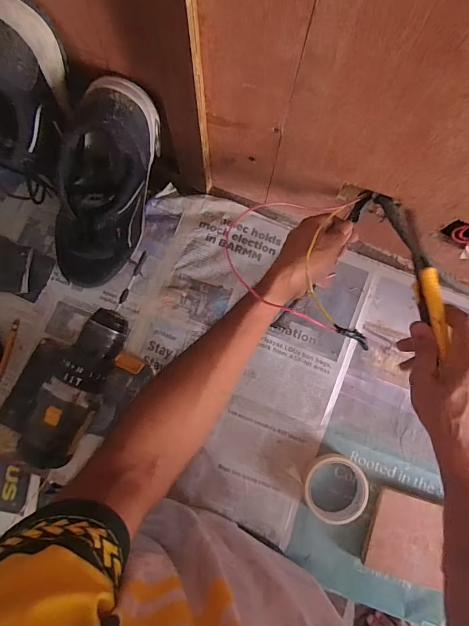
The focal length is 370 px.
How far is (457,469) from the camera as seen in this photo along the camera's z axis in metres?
0.364

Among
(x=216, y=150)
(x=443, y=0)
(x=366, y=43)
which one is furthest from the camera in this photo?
(x=216, y=150)

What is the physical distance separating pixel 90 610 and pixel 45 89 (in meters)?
0.449

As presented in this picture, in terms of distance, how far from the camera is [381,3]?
245mm

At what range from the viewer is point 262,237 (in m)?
0.593

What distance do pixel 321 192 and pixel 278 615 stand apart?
1.536 ft

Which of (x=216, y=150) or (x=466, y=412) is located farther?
(x=216, y=150)

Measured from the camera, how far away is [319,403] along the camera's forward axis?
0.564 m

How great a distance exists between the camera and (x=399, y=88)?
0.987 ft

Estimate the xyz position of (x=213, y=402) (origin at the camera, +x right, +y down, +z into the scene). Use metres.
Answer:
(-0.020, 0.086, 0.356)

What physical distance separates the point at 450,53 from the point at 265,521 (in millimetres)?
566

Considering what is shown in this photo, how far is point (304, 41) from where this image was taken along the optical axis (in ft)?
0.959

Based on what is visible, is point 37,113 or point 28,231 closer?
point 37,113

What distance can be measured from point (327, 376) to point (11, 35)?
1.795ft

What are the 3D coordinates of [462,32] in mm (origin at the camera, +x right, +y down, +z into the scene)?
(150, -185, 243)

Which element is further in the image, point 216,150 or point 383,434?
point 383,434

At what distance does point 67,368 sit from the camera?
35.6 cm

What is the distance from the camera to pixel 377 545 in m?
0.539

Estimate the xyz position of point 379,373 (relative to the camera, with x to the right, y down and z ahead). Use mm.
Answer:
(226, 94, 576)

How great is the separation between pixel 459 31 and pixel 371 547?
1.982 ft

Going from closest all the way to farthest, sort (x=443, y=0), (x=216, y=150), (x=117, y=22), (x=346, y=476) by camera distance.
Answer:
(x=443, y=0), (x=117, y=22), (x=216, y=150), (x=346, y=476)

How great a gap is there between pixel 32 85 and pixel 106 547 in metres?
0.413

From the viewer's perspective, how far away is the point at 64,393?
0.348m
